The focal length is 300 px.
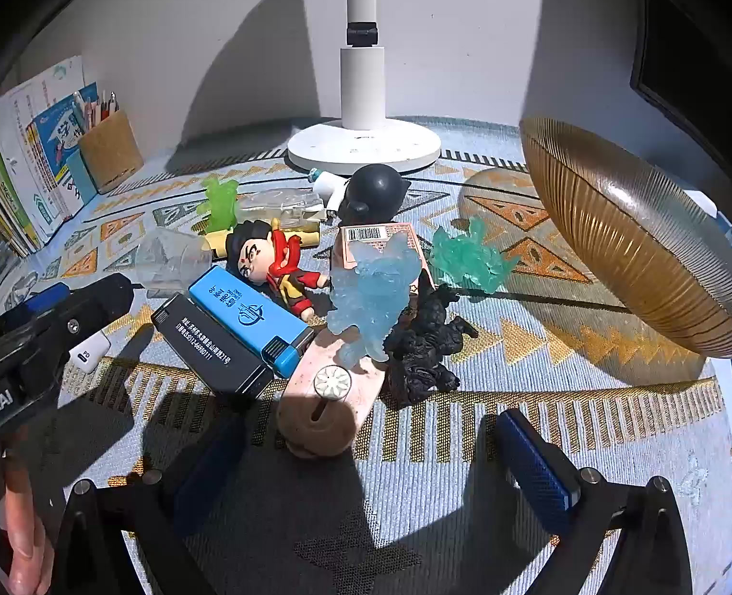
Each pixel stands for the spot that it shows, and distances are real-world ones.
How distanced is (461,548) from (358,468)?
1.97 inches

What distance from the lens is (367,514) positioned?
83 millimetres

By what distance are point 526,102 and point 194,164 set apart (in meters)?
0.438

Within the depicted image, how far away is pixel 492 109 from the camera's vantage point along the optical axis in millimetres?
308

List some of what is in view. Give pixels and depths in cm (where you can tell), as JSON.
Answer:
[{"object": "pink wooden stand", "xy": [317, 419], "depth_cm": 10.1}, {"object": "blue flat lighter", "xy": [251, 314], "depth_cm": 12.8}, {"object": "black flat box", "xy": [212, 348], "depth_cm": 11.7}, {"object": "ribbed golden glass bowl", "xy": [629, 237]}]

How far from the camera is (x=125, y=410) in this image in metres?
0.105

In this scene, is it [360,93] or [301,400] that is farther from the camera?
[360,93]

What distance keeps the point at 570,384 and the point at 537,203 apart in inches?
6.93

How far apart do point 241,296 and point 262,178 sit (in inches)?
6.48

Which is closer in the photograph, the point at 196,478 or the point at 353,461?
the point at 196,478

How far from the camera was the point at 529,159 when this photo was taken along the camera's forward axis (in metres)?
0.152

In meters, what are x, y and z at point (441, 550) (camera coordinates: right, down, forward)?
(0.026, 0.087, 0.072)

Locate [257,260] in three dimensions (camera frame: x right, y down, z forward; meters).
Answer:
(-0.052, -0.018, 0.135)

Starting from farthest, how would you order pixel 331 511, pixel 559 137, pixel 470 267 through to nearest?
1. pixel 559 137
2. pixel 470 267
3. pixel 331 511

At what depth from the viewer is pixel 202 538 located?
0.071 meters

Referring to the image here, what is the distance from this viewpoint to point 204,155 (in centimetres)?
32.3

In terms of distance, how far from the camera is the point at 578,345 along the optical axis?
0.417 ft

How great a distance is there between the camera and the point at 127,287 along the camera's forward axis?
0.097 metres
